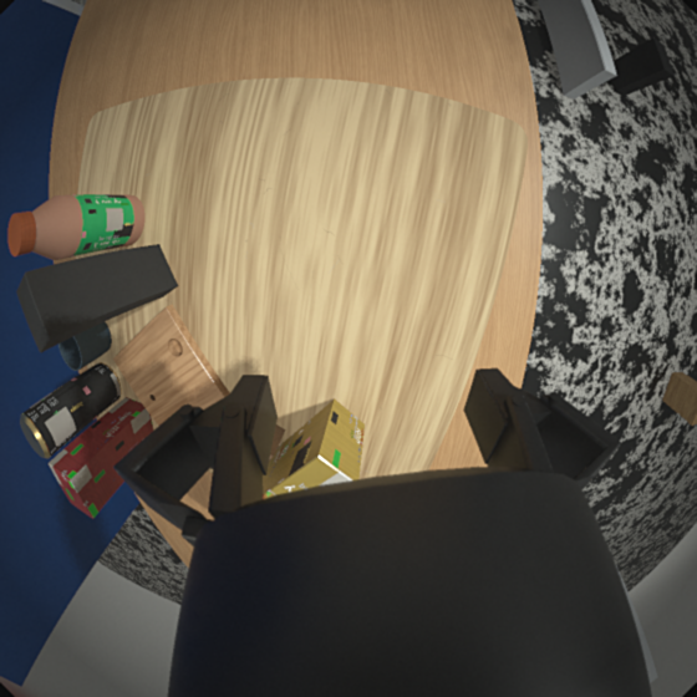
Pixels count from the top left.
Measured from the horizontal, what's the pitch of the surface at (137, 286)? 90°
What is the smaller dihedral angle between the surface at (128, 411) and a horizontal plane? 90°
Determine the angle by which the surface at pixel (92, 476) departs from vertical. 0°
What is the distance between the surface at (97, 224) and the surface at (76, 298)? 7 cm
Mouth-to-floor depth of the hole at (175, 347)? 1 cm
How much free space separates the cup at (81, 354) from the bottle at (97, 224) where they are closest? 9 cm
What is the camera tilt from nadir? 23°
